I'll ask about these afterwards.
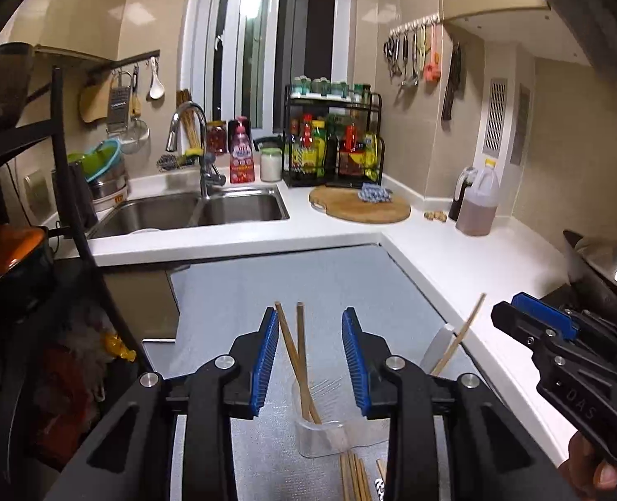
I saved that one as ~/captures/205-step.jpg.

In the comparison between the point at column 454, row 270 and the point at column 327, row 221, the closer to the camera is the point at column 454, row 270.
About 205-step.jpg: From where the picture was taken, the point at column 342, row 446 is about 250 mm away.
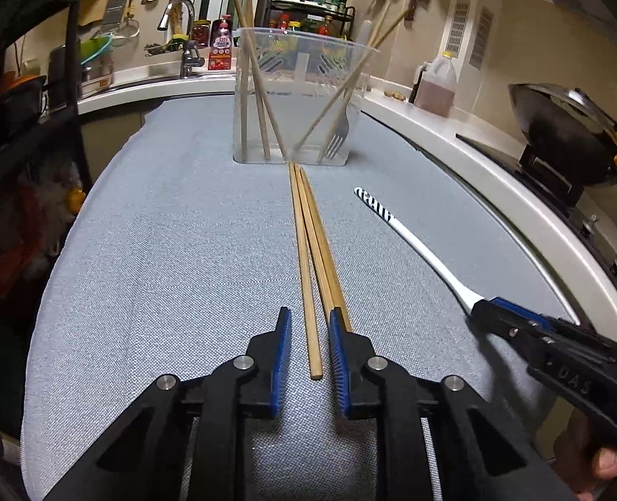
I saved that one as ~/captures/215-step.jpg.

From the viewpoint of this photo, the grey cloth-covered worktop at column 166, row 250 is 157 mm away.
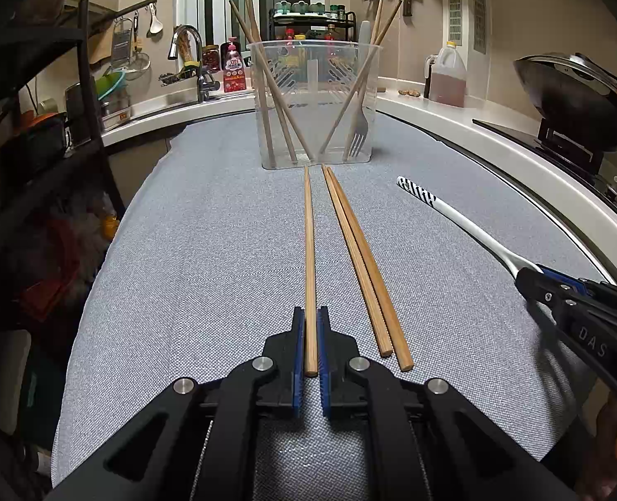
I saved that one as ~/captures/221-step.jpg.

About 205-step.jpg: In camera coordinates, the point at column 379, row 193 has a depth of 845 mm.
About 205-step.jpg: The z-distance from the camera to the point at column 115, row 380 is 554 mm.
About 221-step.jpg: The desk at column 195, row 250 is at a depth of 177 mm.
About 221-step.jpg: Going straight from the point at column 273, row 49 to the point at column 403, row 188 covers 207 mm.
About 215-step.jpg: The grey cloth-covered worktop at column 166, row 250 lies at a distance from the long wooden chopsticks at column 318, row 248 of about 108 mm.
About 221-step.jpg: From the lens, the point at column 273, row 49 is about 205 mm away.
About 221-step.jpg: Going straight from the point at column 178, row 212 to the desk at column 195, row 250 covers 74 mm.
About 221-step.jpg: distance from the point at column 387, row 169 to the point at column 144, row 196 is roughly 306 mm
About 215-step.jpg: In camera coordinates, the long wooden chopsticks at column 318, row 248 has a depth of 180 mm.
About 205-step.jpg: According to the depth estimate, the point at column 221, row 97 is 972 mm from the camera.
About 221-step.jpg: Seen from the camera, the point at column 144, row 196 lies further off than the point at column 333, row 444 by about 185 mm.
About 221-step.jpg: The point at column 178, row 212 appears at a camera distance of 225 mm.
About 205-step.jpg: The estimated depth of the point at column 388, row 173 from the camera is 998 mm.
